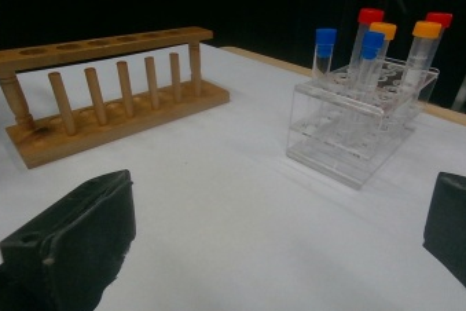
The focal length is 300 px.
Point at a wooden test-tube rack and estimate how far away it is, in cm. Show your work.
Pixel: (48, 138)
Endpoints: (10, 108), (199, 55)
Apparent size = √((199 - 10)² + (108 - 55)²) = 196 px
Actual size ≈ 19.6 cm
Distance = focal length × actual size / apparent size = 300 × 19.6 / 196 = 30.0 cm
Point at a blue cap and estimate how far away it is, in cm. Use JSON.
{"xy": [373, 40], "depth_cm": 23.7}
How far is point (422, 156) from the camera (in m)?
0.310
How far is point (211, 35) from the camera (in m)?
0.372
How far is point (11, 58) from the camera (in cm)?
25.1
